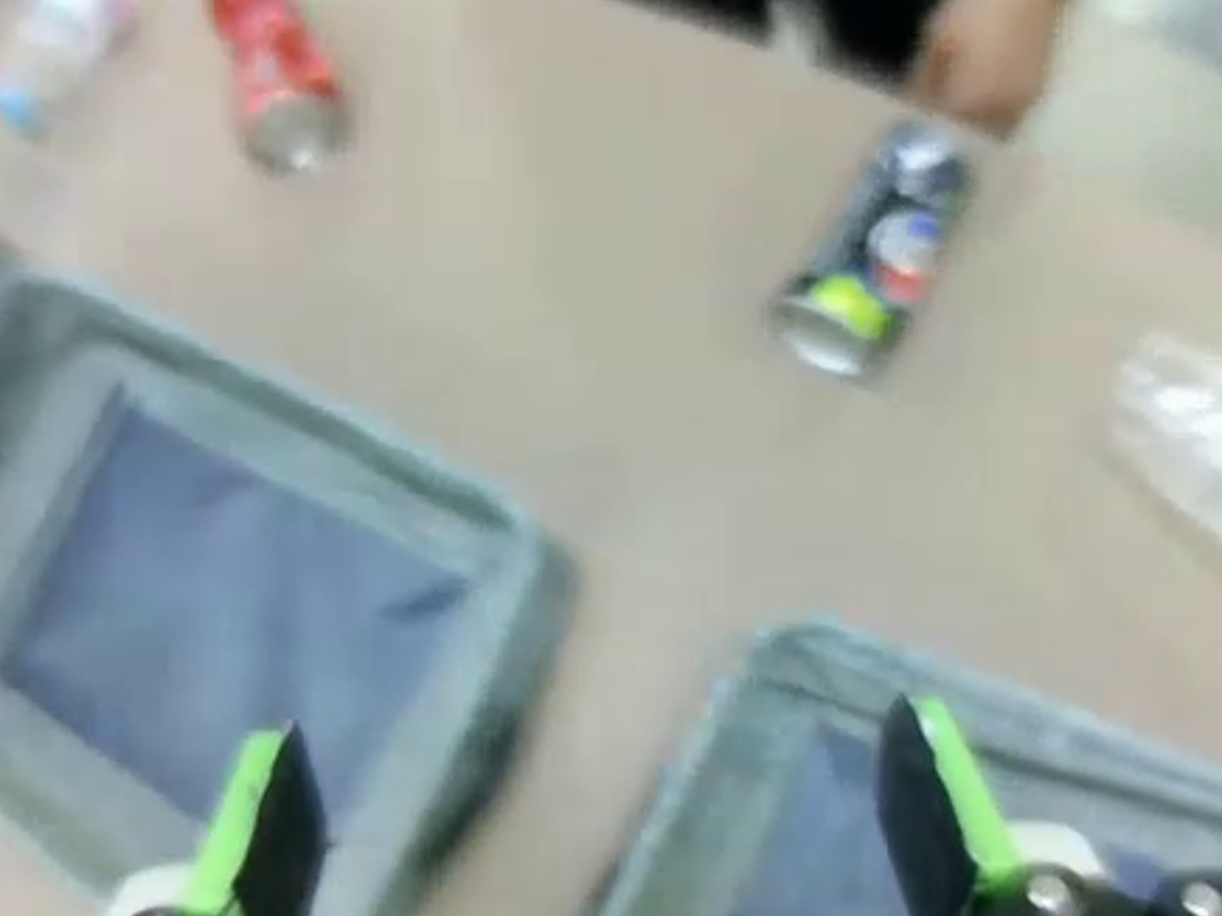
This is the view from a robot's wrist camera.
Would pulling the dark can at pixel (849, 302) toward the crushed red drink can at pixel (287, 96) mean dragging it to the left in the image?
Yes
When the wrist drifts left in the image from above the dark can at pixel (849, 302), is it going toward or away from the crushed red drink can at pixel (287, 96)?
Toward
